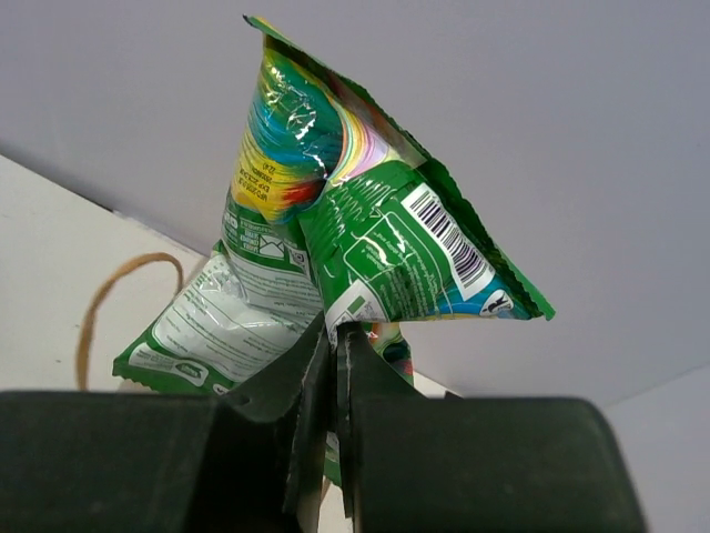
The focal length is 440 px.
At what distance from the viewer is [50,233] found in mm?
583

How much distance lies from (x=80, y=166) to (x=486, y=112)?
0.553 m

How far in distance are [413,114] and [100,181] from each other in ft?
1.554

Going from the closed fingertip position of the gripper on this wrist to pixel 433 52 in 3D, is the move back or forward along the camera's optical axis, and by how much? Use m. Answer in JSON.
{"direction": "forward", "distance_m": 0.208}

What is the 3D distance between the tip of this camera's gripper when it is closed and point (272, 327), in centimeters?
2.3

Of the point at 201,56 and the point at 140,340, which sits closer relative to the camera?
the point at 140,340

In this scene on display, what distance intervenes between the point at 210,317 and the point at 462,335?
47.3cm

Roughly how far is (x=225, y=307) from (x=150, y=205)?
1.763 feet

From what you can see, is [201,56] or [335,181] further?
[201,56]

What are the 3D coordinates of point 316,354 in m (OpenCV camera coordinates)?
(-0.009, 0.019, 0.103)

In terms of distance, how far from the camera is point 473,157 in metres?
0.407

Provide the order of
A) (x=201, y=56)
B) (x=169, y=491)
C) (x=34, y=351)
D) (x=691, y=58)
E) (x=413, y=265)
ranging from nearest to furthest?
(x=169, y=491)
(x=413, y=265)
(x=691, y=58)
(x=201, y=56)
(x=34, y=351)

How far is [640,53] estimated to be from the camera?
309mm

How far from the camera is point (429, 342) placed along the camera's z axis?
0.614 meters

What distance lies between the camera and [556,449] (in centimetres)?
3.1

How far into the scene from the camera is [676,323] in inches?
17.69

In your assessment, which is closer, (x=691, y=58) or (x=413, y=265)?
(x=413, y=265)

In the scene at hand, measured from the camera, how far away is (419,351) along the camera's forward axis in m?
0.632

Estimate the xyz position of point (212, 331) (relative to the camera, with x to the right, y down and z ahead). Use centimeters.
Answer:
(-5.0, 2.1, 15.3)

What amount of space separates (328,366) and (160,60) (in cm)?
47.0

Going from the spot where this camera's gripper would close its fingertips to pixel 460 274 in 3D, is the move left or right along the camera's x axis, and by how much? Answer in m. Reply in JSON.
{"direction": "right", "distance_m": 0.036}

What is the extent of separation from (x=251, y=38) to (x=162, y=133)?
185 millimetres

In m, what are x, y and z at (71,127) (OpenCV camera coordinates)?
(-0.368, -0.189, 0.557)

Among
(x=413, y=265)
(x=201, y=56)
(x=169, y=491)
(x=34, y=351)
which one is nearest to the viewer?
(x=169, y=491)

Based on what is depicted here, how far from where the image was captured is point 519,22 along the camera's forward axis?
32.2 centimetres

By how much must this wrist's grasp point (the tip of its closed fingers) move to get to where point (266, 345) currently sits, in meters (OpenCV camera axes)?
(-0.025, 0.009, 0.003)

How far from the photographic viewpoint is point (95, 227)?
2.010 feet
